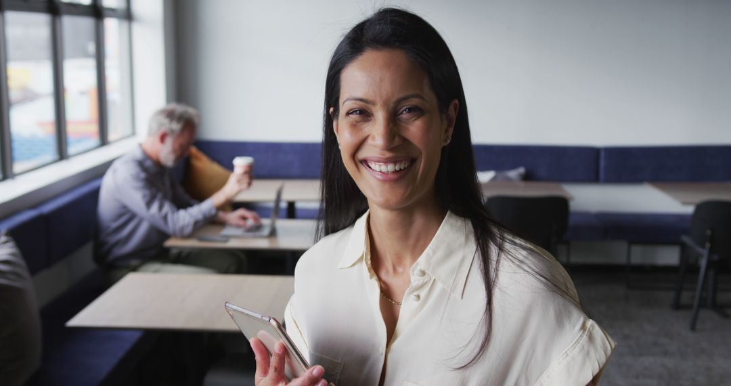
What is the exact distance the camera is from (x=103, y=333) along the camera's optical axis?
3432 millimetres

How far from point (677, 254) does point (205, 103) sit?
3.80m

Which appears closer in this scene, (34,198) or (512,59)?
(34,198)

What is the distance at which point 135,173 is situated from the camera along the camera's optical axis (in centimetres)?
404

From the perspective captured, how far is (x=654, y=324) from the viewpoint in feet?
15.9

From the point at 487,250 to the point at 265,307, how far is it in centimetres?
169

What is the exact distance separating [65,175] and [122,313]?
1.84 metres

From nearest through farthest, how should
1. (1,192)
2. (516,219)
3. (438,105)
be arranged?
(438,105), (1,192), (516,219)

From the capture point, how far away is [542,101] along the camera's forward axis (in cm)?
604

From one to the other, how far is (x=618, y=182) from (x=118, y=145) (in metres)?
3.68

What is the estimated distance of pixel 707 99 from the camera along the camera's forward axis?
5938 mm

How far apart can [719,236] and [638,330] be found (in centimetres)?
72

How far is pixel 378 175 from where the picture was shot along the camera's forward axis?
4.17 ft

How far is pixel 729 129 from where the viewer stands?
5984 millimetres

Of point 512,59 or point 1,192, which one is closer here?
point 1,192

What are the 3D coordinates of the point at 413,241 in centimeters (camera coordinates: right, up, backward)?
(8, -8, -137)

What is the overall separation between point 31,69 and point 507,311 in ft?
12.4

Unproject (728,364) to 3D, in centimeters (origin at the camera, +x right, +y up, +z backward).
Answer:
(194, -92, -425)

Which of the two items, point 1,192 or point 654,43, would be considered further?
point 654,43

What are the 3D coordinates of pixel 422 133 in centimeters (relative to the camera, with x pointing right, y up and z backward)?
(9, 9, -124)

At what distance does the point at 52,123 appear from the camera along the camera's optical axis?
4.61m

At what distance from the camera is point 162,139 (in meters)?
4.16

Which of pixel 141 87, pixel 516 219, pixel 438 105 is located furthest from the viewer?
pixel 141 87
